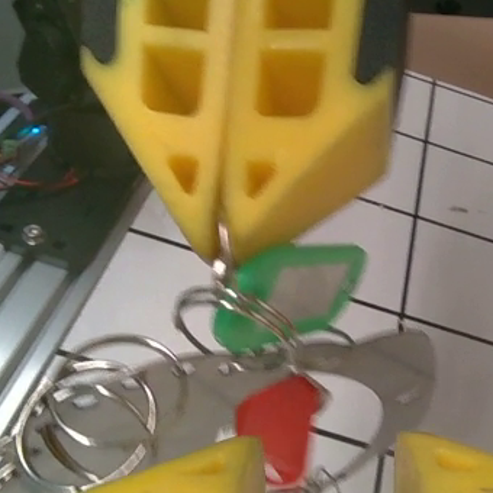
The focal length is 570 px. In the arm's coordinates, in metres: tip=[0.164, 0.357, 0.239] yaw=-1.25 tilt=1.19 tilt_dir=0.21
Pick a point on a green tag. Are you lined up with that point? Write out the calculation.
Green tag: at (290, 290)
Spot straight below the gripper: below the picture
Gap right in the picture ≈ -0.008 m
Gap up in the picture ≈ 0.029 m
Picture right, in the arm's axes = (cos(yaw), sin(yaw)) = (cos(-1.25), sin(-1.25)) = (0.315, -0.949)
Picture up, in the arm's axes = (-sin(yaw), cos(yaw)) = (0.949, 0.315)
Move = gap right × picture right + gap up × picture up = -0.008 × (0.315, -0.949) + 0.029 × (0.949, 0.315) = (0.025, 0.017) m
Goal = tip + move = (0.164, 0.357) + (0.025, 0.017) = (0.189, 0.374) m
Distance to move = √(0.025² + 0.017²) = 0.030 m
Lined up (within 0.02 m)? 0.030 ≥ 0.02, so no
